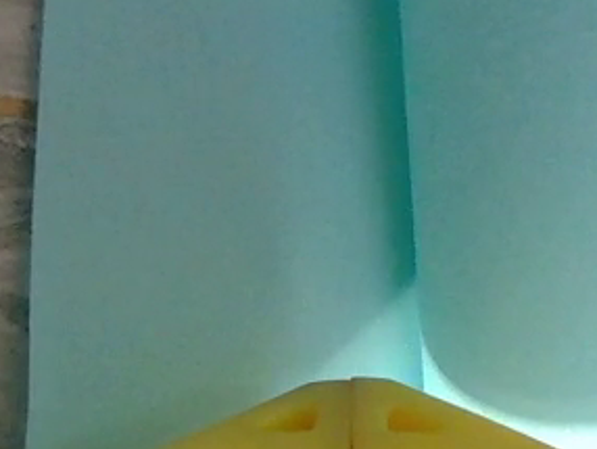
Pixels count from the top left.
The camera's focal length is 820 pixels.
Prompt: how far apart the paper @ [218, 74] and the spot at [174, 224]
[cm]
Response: Best guess: 1.5 cm.

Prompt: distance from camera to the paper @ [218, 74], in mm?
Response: 77 mm from the camera.

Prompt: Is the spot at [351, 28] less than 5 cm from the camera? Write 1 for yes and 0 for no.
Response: 0

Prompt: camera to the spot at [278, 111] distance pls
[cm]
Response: About 8.1 cm.

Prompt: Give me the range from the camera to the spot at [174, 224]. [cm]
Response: It's about 7.9 cm away.

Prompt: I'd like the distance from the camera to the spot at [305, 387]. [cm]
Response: 8.9 cm from the camera.

